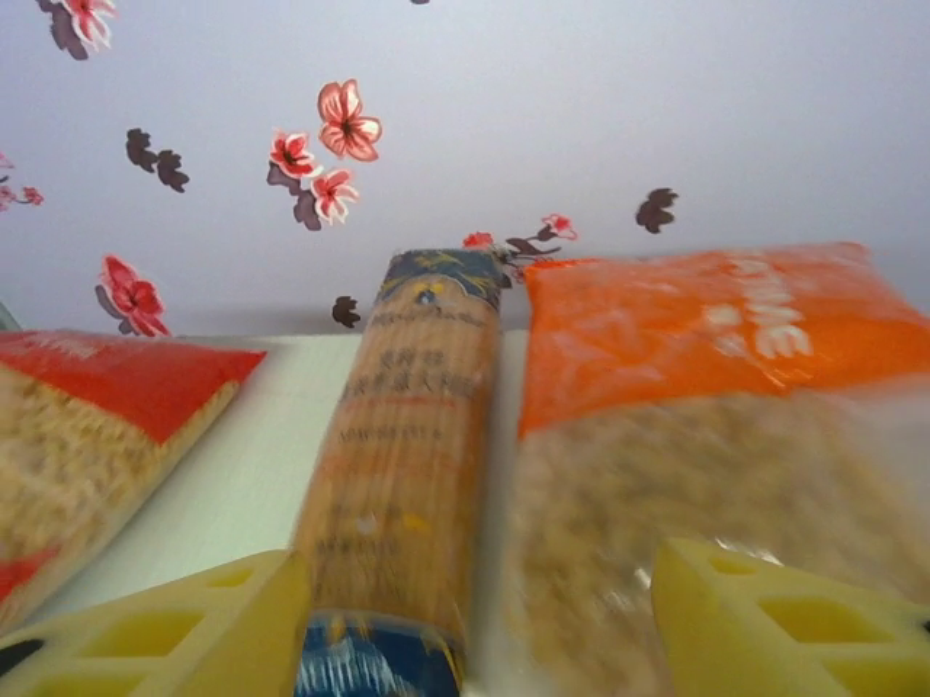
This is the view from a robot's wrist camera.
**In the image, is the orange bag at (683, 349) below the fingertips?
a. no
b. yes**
a

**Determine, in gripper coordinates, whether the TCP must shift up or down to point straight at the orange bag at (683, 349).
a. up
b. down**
b

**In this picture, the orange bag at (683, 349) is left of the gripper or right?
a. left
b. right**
b

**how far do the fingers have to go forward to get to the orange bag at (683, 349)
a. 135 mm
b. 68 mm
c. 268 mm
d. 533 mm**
a

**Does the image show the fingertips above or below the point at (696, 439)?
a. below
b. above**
a

